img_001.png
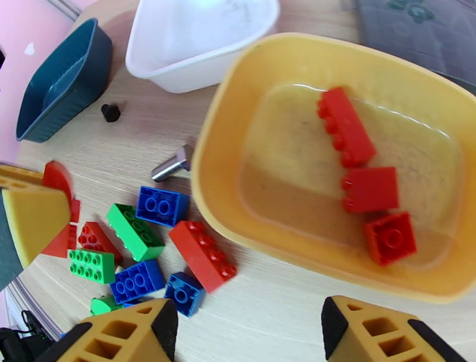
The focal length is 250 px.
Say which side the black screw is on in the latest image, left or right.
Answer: left
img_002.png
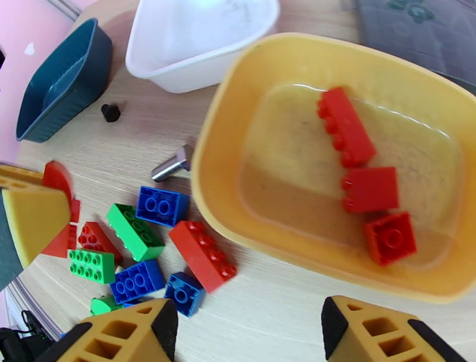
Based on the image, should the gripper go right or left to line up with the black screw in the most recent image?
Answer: left
